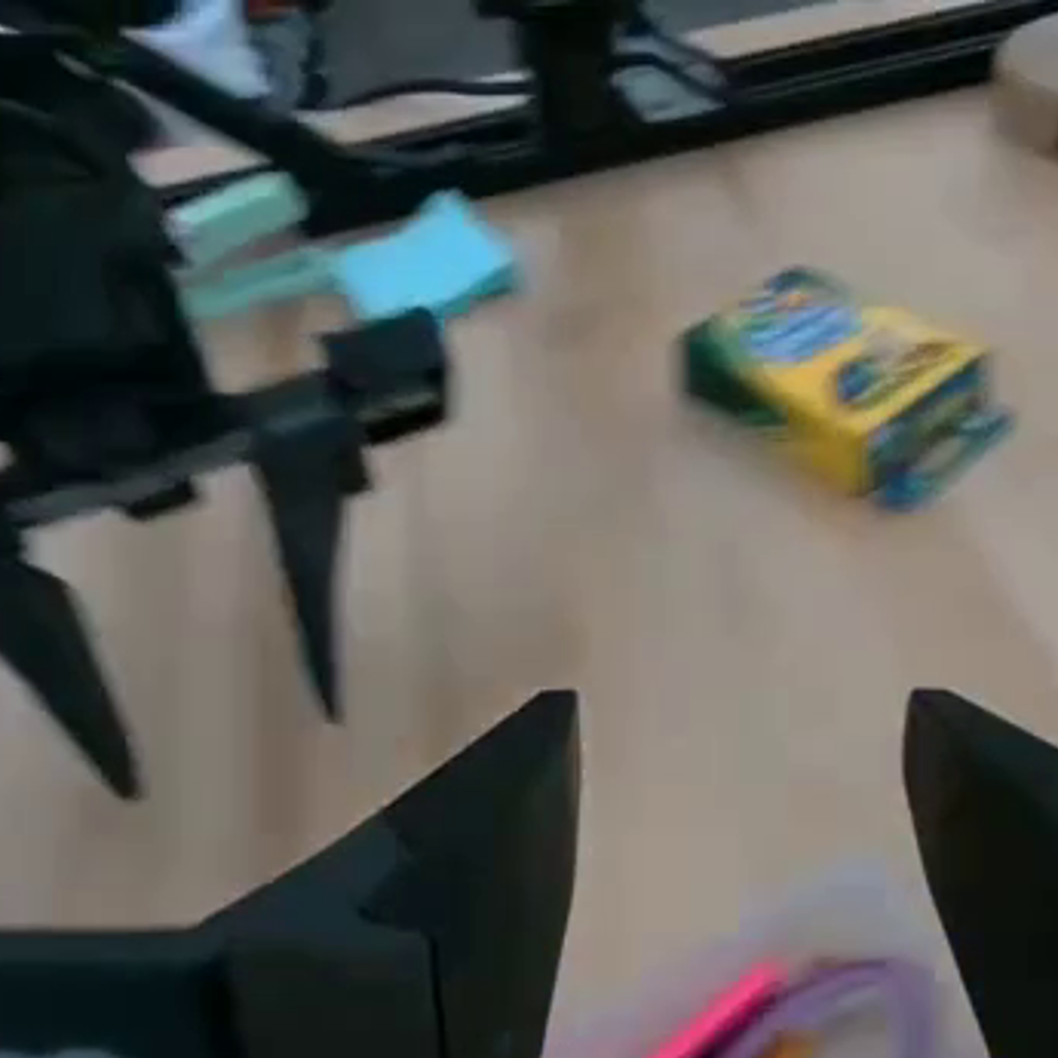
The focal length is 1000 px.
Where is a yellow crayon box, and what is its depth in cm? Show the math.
Position in the image: (829, 369)
Edge pixels: (710, 316), (982, 452)
Size in pixels = √((982 - 710)² + (452 - 316)²) = 304 px
Actual size ≈ 11.9 cm
Depth = focal length × actual size / size in pixels = 1000 × 11.9 / 304 = 39.1 cm
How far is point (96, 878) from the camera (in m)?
0.292
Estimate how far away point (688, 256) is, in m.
0.495
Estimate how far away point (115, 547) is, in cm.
39.5
